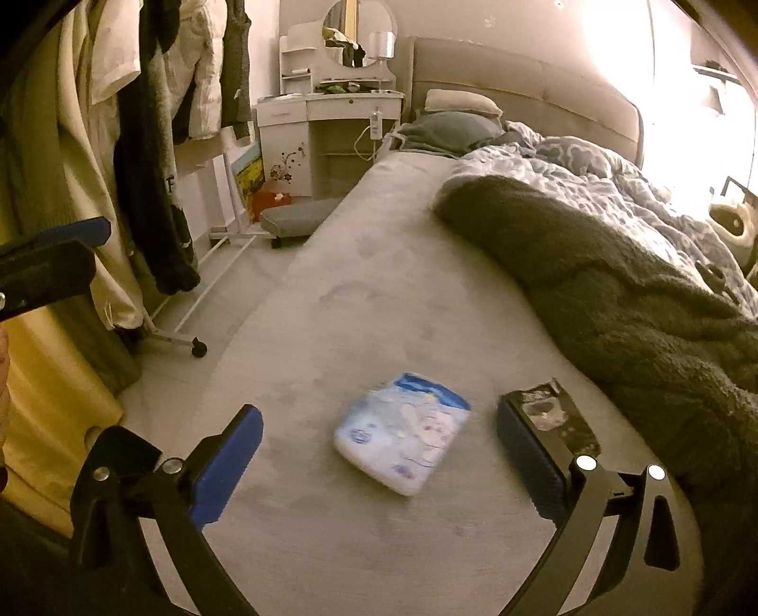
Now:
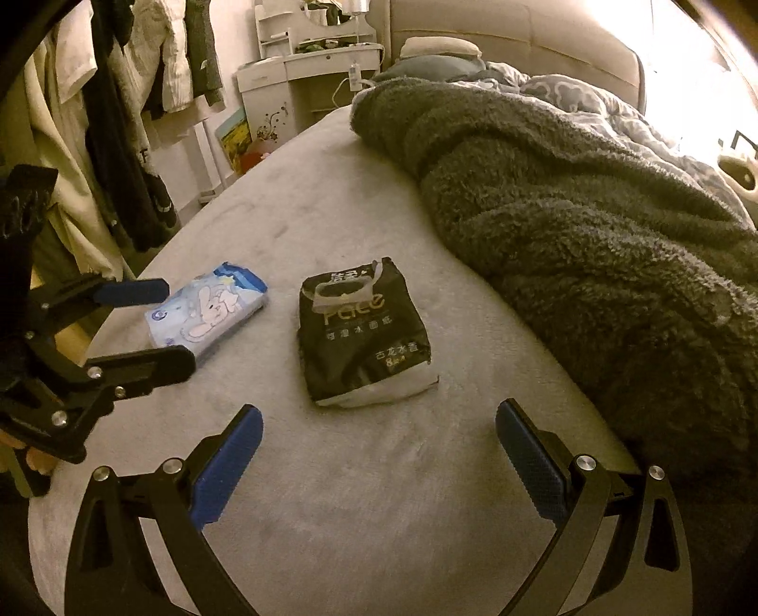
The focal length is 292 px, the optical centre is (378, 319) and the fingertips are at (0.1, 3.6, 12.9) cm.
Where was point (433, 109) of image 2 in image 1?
[557, 232]
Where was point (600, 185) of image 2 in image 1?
[659, 305]
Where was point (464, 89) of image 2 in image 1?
[571, 208]
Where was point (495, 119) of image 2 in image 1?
[606, 254]
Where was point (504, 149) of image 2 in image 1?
[610, 280]
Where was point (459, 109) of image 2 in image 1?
[580, 239]
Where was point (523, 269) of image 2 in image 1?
[629, 383]
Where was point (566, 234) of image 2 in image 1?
[656, 361]
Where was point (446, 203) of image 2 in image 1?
[571, 324]
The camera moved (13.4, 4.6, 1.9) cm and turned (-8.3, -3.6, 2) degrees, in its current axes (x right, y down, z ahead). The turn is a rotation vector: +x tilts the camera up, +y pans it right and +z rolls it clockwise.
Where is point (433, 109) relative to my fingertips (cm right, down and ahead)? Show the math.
In image 1: (557, 232)
Lens distortion: too large to triangulate
Estimated depth ≈ 18.4 cm
Right of the camera ≈ 4.3 cm
Down from the camera ≈ -16.6 cm
From the fingertips = (right, down, depth) - fingertips = (4.3, -16.6, 18.4) - (0.1, 3.6, 12.9) = (4.2, -20.2, 5.5) cm
Would the fingertips close on that exact spot? no
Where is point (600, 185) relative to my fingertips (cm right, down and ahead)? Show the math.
In image 1: (659, 305)
Lens distortion: too large to triangulate
Estimated depth ≈ 14.5 cm
Right of the camera ≈ 15.7 cm
Down from the camera ≈ -9.5 cm
From the fingertips = (right, down, depth) - fingertips = (15.7, -9.5, 14.5) - (0.1, 3.6, 12.9) = (15.6, -13.1, 1.6) cm
Would the fingertips close on that exact spot? no
